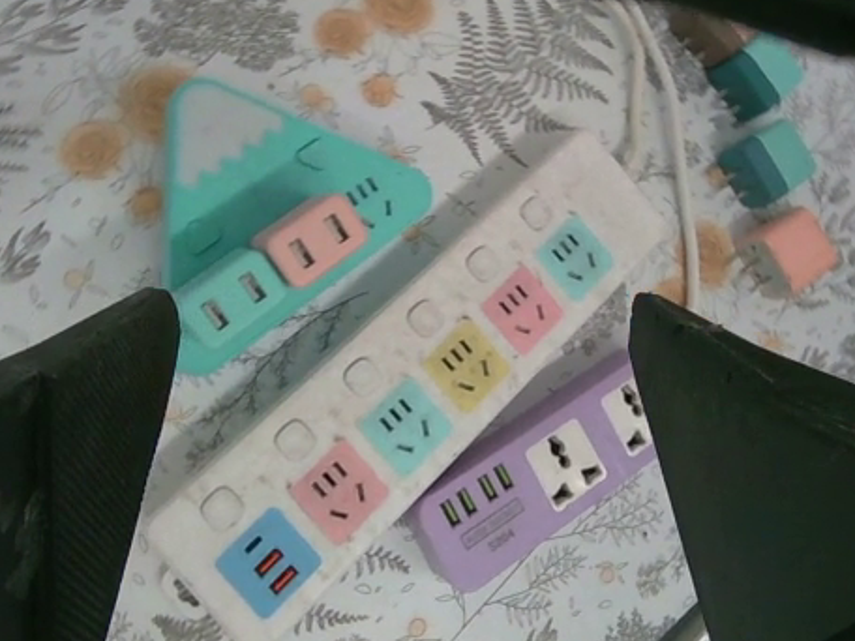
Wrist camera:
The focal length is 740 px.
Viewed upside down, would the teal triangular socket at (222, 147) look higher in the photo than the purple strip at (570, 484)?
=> no
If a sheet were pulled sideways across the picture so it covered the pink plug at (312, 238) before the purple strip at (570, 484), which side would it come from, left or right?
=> left
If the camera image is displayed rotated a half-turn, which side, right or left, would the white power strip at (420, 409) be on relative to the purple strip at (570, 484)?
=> right
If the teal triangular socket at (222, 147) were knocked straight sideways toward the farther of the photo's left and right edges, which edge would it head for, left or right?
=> right
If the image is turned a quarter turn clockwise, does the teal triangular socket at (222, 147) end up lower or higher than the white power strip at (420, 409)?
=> higher
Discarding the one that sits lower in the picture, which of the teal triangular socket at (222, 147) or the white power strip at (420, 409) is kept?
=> the teal triangular socket
